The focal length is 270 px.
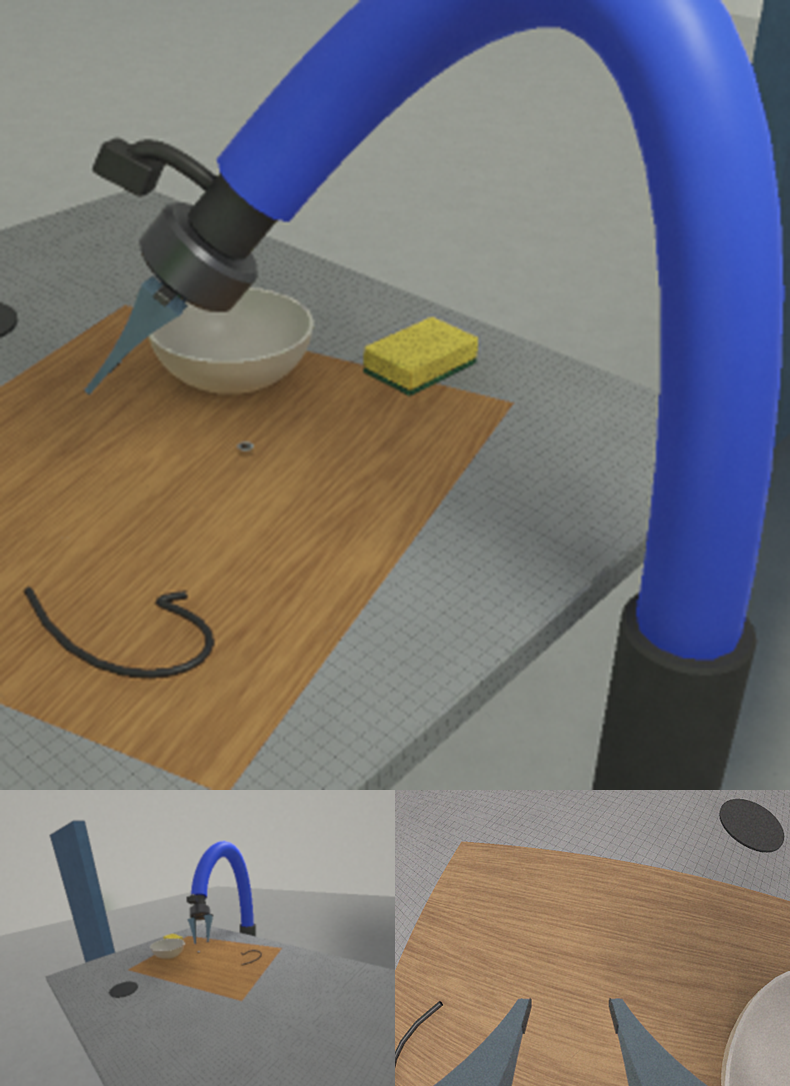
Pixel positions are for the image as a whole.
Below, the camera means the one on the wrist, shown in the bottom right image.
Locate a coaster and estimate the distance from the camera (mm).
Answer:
(752,824), 290 mm

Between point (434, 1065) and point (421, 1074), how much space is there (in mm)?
21

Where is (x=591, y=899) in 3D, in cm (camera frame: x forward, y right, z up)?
(27.5, -0.2, 4.0)

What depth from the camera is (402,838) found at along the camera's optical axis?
363 millimetres

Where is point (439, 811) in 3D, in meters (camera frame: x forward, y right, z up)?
(0.374, -0.262, 0.220)

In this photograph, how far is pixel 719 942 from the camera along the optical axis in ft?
0.799

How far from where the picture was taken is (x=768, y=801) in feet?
1.020

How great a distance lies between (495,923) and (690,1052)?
0.232 metres

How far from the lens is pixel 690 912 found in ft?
0.847

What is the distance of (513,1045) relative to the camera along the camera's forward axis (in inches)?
4.02

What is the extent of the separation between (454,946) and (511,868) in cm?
11.4

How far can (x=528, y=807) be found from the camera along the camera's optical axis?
0.343 meters

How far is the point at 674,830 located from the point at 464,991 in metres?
0.303

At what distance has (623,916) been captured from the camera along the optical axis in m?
0.264

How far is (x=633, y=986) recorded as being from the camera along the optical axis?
237mm
